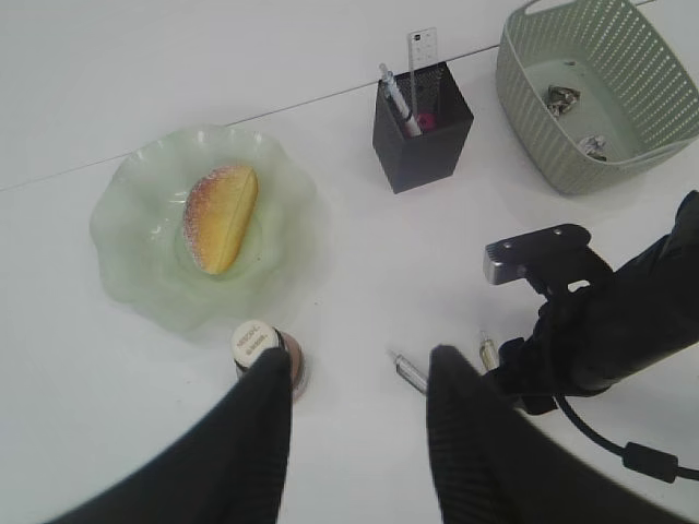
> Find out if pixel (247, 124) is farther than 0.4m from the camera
Yes
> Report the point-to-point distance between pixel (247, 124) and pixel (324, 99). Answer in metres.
0.097m
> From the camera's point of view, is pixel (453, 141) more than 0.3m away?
Yes
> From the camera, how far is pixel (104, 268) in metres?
0.504m
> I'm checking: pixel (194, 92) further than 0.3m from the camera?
Yes
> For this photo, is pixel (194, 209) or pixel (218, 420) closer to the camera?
Pixel (218, 420)
